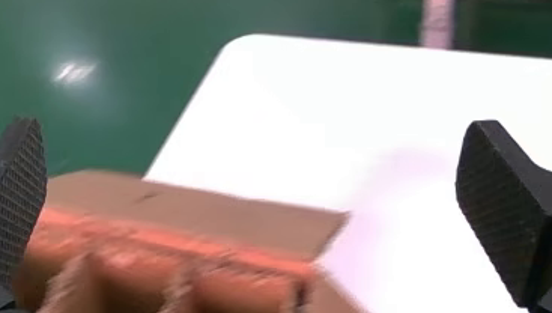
Query: Depth reading at the point at x=230, y=15? (Unit: centimetres)
Result: 199.6
Query: Depth reading at the point at x=525, y=218? (Unit: centimetres)
Result: 13.4
Query: Depth reading at the point at x=74, y=218? (Unit: centimetres)
Result: 48.1
